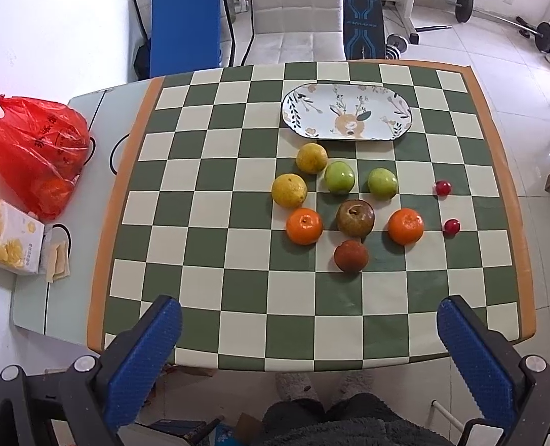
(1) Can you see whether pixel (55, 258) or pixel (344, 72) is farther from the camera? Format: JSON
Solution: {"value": "pixel (344, 72)"}
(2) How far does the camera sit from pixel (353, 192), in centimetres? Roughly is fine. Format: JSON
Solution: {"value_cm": 57}
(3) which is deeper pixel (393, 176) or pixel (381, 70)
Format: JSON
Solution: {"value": "pixel (381, 70)"}
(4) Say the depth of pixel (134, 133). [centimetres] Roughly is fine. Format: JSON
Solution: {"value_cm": 68}
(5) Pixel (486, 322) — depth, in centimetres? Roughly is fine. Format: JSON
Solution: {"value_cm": 45}
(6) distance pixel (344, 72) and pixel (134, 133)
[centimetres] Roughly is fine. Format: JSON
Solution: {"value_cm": 54}
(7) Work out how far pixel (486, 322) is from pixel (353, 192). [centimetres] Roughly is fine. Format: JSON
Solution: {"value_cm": 36}
